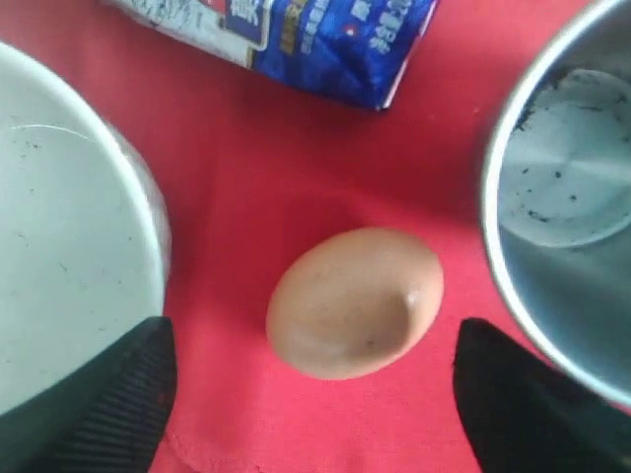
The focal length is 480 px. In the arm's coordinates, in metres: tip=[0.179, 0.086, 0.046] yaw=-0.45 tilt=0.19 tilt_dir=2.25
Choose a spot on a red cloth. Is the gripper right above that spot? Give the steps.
Red cloth: at (296, 148)
Where the gripper would land: (330, 317)
Offset right in the picture ≈ -0.017 m
Offset up in the picture ≈ 0.043 m
Picture right, in the arm's axes = (cos(yaw), sin(yaw)) = (cos(-0.45), sin(-0.45)) = (0.900, -0.435)
Picture up, in the arm's axes = (-sin(yaw), cos(yaw)) = (0.435, 0.900)
Move = offset right * picture right + offset up * picture up = -0.017 * (0.900, -0.435) + 0.043 * (0.435, 0.900) = (0.003, 0.046) m
Goal = tip + move = (0.179, 0.086) + (0.003, 0.046) = (0.182, 0.132) m
Length of the move = sqrt(0.003^2 + 0.046^2) = 0.046 m
Lined up (within 0.02 m)? 0.046 >= 0.02, so no
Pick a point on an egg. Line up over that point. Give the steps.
Egg: at (355, 301)
Where the gripper would land: (330, 317)
Offset right in the picture ≈ 0.007 m
Offset up in the picture ≈ 0.006 m
Picture right, in the arm's axes = (cos(yaw), sin(yaw)) = (cos(-0.45), sin(-0.45)) = (0.900, -0.435)
Picture up, in the arm's axes = (-sin(yaw), cos(yaw)) = (0.435, 0.900)
Move = offset right * picture right + offset up * picture up = 0.007 * (0.900, -0.435) + 0.006 * (0.435, 0.900) = (0.009, 0.002) m
Goal = tip + move = (0.179, 0.086) + (0.009, 0.002) = (0.188, 0.088) m
Length of the move = sqrt(0.009^2 + 0.002^2) = 0.009 m
Already lined up (within 0.02 m)? 0.009 < 0.02, so yes
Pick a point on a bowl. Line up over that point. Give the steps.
Bowl: at (59, 246)
Where the gripper would land: (330, 317)
Offset right in the picture ≈ -0.106 m
Offset up in the picture ≈ 0.002 m
Picture right, in the arm's axes = (cos(yaw), sin(yaw)) = (cos(-0.45), sin(-0.45)) = (0.900, -0.435)
Picture up, in the arm's axes = (-sin(yaw), cos(yaw)) = (0.435, 0.900)
Move = offset right * picture right + offset up * picture up = -0.106 * (0.900, -0.435) + 0.002 * (0.435, 0.900) = (-0.095, 0.048) m
Goal = tip + move = (0.179, 0.086) + (-0.095, 0.048) = (0.084, 0.134) m
Length of the move = sqrt((-0.095)^2 + 0.048^2) = 0.106 m
Already lined up (within 0.02 m)? 0.106 >= 0.02, so no
